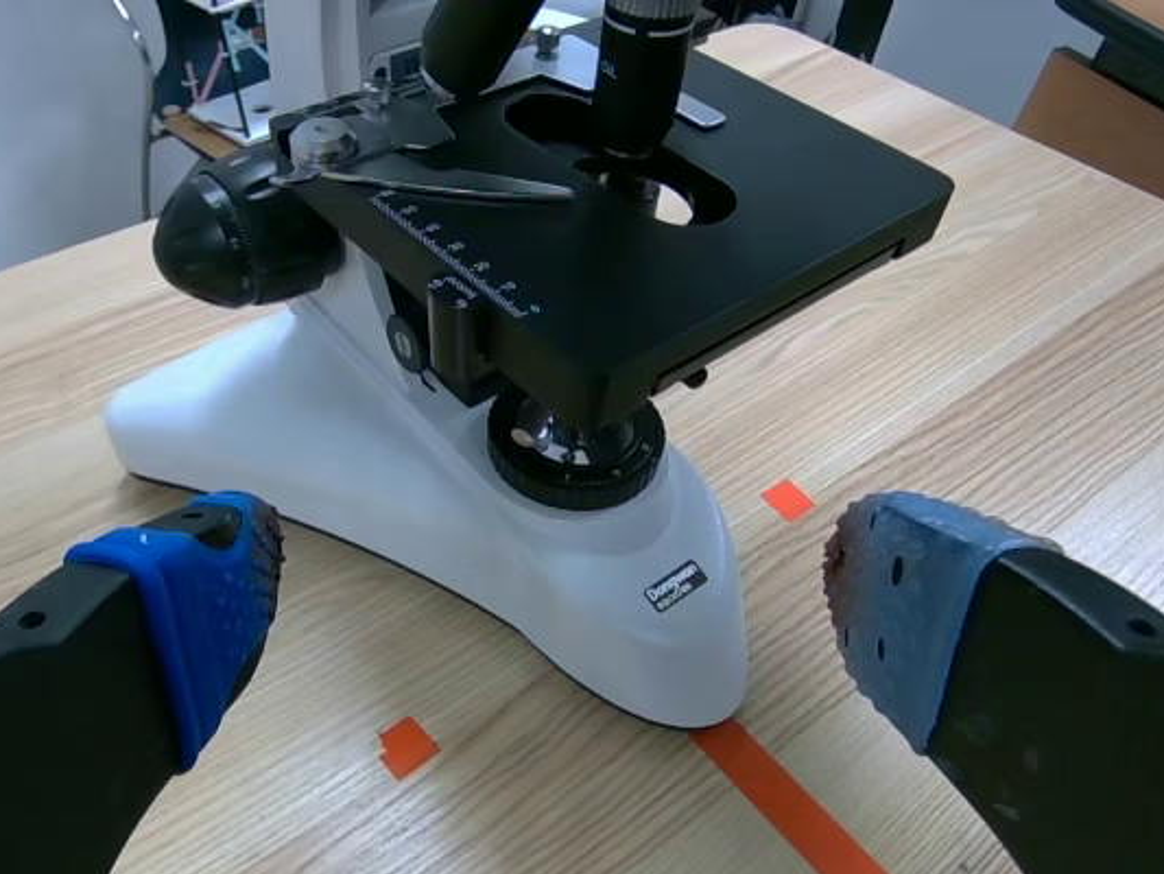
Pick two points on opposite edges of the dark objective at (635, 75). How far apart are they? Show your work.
Physical size ≈ 2.3 cm
Opposite edges: (597, 69), (683, 83)
Apparent size = √((683 - 597)² + (83 - 69)²) = 87 px
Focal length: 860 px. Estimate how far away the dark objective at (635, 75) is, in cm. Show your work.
Distance = focal length × physical size / apparent size = 860 × 2.3 / 87 = 22.7 cm
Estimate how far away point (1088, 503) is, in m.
0.41
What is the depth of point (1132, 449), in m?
0.44
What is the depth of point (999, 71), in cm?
173.5
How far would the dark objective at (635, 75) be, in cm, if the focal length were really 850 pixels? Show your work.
Distance = focal length × physical size / apparent size = 850 × 2.3 / 87 = 22.5 cm
